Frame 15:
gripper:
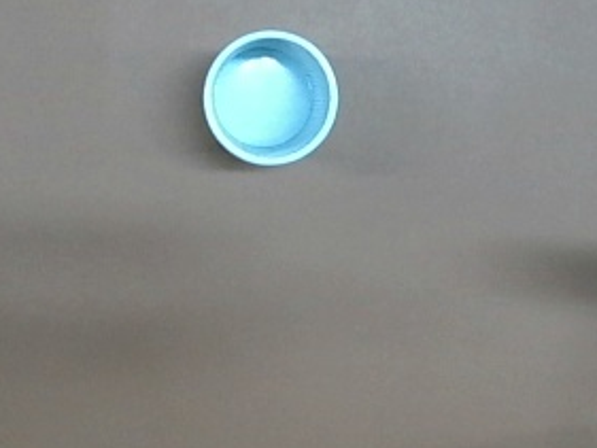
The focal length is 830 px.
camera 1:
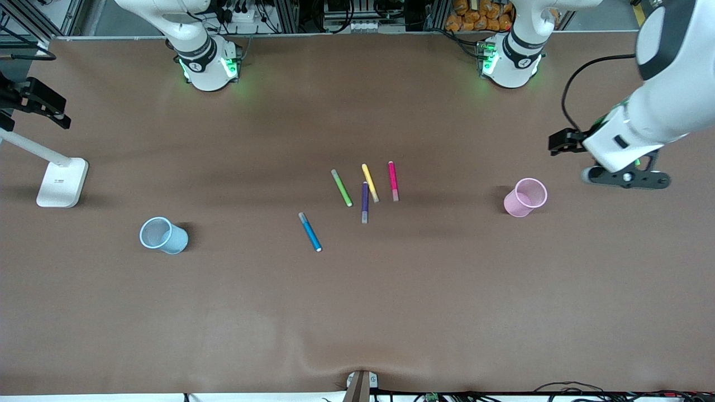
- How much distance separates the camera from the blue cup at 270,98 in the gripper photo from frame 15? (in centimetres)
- 62.7 centimeters
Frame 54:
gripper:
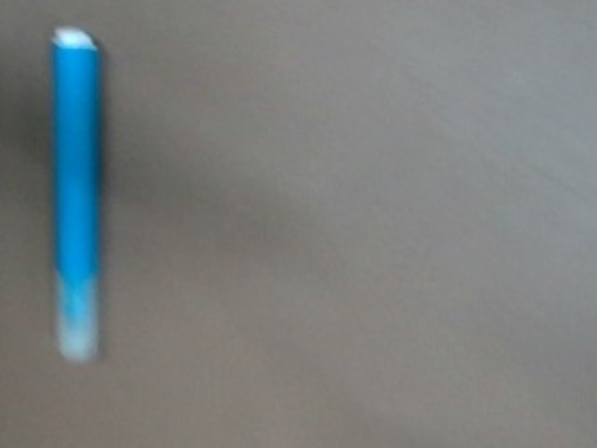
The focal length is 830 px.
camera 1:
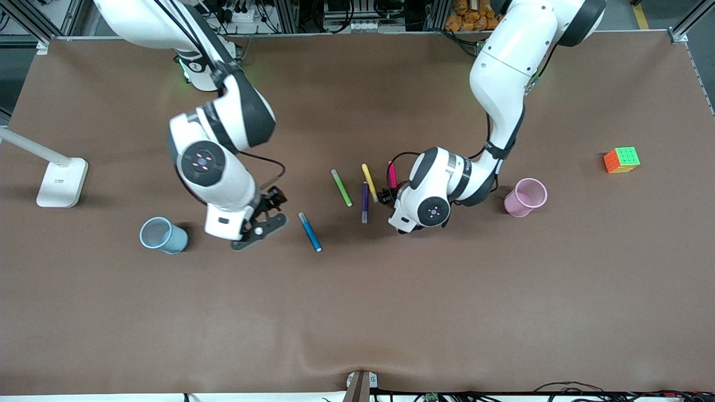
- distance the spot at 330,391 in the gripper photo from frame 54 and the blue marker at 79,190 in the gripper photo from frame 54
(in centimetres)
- 13.3 centimeters
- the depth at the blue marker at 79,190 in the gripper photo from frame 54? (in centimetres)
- 31.3 centimeters
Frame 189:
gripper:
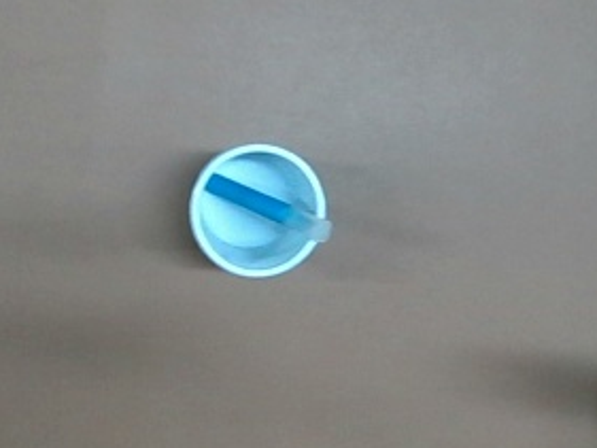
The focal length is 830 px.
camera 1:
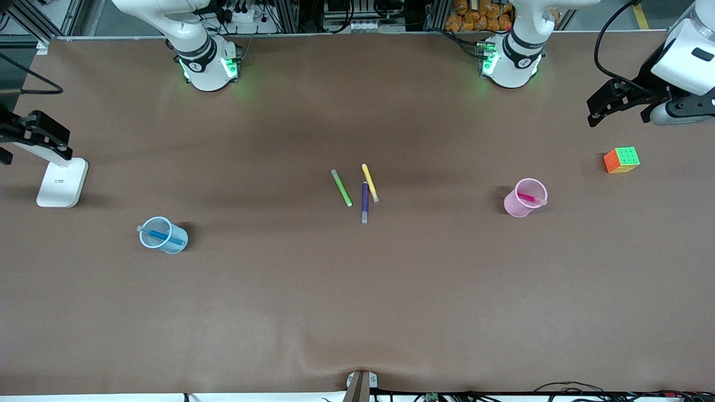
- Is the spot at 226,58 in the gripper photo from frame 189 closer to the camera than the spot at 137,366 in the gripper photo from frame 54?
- No
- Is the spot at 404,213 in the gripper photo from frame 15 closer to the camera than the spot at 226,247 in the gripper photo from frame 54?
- No
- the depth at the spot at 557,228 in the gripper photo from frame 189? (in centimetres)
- 66.7 centimeters
